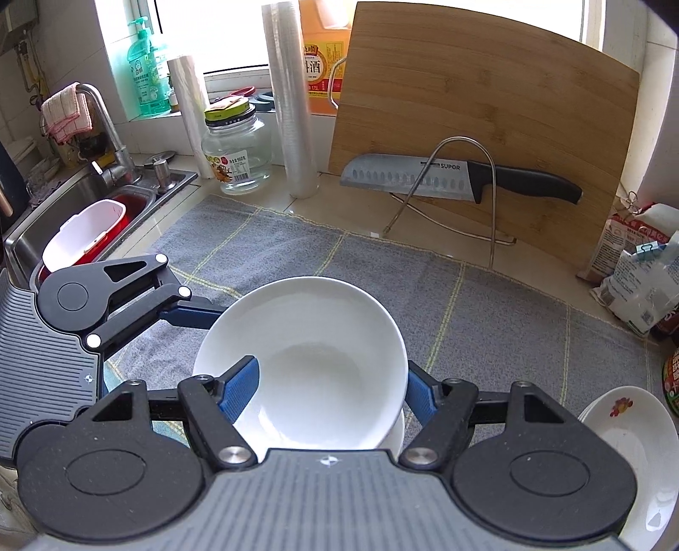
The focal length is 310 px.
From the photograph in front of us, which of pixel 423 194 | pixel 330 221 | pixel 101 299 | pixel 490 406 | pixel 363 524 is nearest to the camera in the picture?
pixel 363 524

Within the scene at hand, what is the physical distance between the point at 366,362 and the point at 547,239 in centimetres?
28.2

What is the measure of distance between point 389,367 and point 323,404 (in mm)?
43

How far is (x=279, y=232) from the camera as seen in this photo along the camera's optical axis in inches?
16.30

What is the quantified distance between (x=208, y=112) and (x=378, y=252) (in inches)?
13.10

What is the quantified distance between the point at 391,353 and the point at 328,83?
423mm

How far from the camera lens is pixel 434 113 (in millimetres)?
303

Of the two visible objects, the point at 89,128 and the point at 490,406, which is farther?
the point at 89,128

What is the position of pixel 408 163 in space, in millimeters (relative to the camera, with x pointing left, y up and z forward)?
(-93, 148, 340)

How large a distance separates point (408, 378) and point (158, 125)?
802mm

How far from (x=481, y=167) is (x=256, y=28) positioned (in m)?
0.568

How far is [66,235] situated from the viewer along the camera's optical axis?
0.502m

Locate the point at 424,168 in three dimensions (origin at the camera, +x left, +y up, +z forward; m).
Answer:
(-0.108, 0.137, 0.324)

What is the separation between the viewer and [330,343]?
162mm

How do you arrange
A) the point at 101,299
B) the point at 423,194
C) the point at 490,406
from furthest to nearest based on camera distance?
the point at 423,194 > the point at 101,299 > the point at 490,406

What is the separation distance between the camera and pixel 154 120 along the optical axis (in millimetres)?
611

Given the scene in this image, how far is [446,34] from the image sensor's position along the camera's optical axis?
0.250 meters

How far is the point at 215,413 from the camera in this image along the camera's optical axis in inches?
2.76

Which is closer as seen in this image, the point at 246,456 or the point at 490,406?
the point at 246,456

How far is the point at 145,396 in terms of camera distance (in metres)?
0.078

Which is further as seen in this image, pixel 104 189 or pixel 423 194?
pixel 104 189

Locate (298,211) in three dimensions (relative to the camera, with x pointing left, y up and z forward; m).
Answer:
(0.043, 0.116, 0.451)

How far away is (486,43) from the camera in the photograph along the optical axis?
232mm
